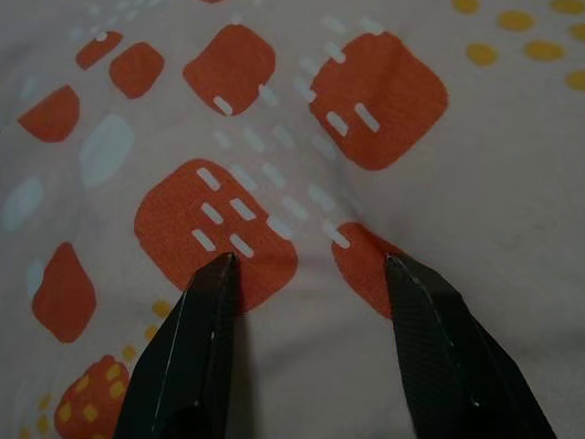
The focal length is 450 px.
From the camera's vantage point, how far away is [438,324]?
83 mm

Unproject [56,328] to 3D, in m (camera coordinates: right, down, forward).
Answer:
(-0.070, 0.032, 0.130)

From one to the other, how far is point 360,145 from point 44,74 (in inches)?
5.96

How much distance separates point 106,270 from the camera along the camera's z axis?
123 millimetres

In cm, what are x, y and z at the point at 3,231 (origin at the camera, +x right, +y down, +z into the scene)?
(-10.5, 0.4, 15.7)

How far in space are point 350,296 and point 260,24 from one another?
0.091m

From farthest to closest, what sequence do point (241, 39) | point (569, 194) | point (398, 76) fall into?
point (241, 39) → point (398, 76) → point (569, 194)

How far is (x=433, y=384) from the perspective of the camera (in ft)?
0.274

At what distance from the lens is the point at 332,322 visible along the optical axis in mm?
110

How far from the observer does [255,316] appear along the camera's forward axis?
0.110m

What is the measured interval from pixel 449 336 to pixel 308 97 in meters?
0.076

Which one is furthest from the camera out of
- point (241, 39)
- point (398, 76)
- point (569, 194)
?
point (241, 39)

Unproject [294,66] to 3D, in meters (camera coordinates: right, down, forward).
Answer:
(0.000, -0.046, 0.132)

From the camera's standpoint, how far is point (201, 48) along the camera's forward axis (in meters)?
0.147

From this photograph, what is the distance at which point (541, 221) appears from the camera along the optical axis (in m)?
0.099

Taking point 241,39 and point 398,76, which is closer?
point 398,76

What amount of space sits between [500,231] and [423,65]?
1.87 inches

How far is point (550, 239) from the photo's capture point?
98 millimetres

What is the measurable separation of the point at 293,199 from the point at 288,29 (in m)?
0.057

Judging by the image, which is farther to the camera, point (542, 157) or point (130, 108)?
point (130, 108)

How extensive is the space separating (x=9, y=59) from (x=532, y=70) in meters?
0.234

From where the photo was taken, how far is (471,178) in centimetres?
10.8
